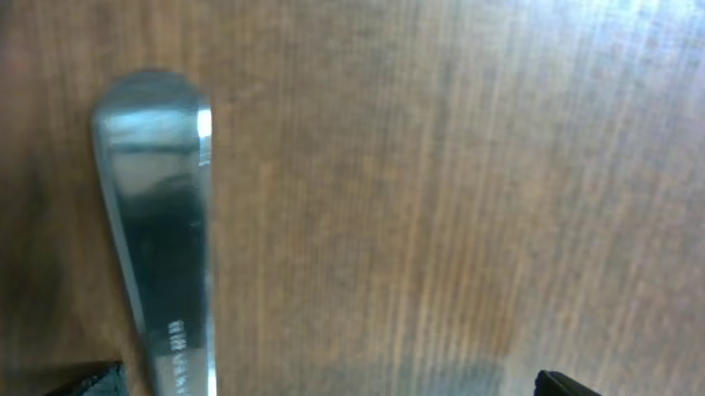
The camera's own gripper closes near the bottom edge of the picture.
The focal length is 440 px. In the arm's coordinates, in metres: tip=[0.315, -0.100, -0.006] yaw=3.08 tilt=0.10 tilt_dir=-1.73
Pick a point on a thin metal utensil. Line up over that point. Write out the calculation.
Thin metal utensil: at (153, 114)
Spot straight below the gripper: (324, 375)
Offset right in the picture ~ -0.030 m
Offset up in the picture ~ 0.057 m
Picture right, in the arm's axes = (cos(yaw), sin(yaw)) = (cos(3.08), sin(3.08)) = (-0.998, 0.062)
Picture up, in the arm's axes = (-sin(yaw), cos(yaw)) = (-0.062, -0.998)
Move = offset right * picture right + offset up * picture up = -0.030 * (-0.998, 0.062) + 0.057 * (-0.062, -0.998) = (0.026, -0.059) m
Goal = tip + move = (0.315, -0.100) + (0.026, -0.059) = (0.341, -0.159) m
Distance to move = sqrt(0.026**2 + (-0.059)**2) = 0.064 m
Already lined up (within 0.02 m)? 0.064 >= 0.02, so no
